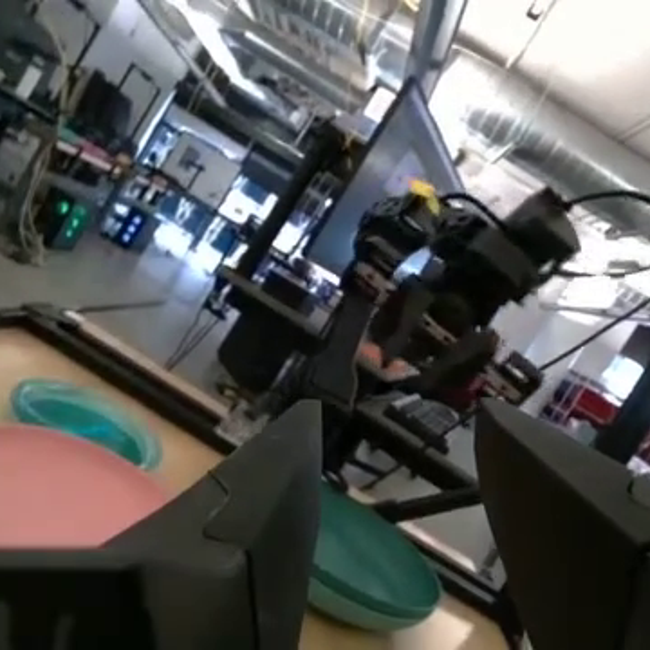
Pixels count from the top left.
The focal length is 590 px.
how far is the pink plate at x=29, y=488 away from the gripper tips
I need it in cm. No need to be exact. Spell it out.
Forty-four centimetres
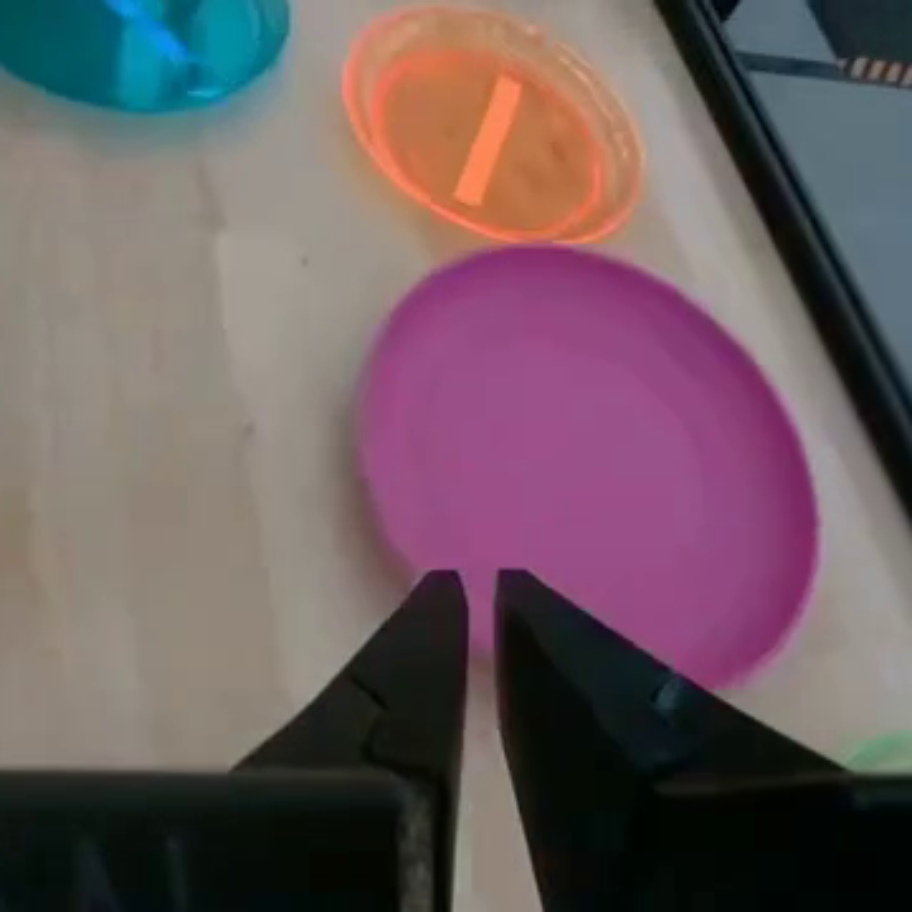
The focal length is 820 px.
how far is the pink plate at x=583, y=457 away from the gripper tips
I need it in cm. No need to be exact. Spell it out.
Twenty-three centimetres
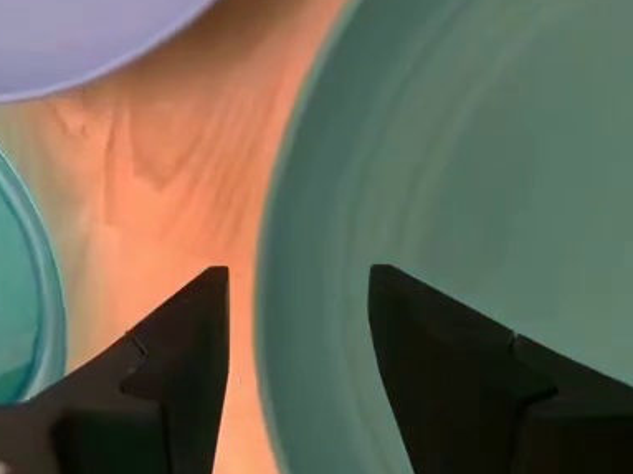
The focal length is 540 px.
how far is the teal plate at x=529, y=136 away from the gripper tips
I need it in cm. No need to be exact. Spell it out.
Eight centimetres
